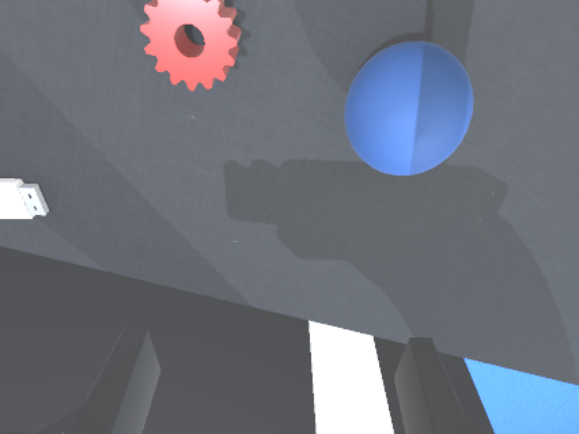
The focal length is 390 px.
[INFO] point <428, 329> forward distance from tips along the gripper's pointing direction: 0.14m
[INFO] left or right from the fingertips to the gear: left
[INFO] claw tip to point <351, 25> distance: 0.16m
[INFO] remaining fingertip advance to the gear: 0.12m
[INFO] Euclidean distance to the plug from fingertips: 0.21m
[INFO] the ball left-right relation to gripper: right
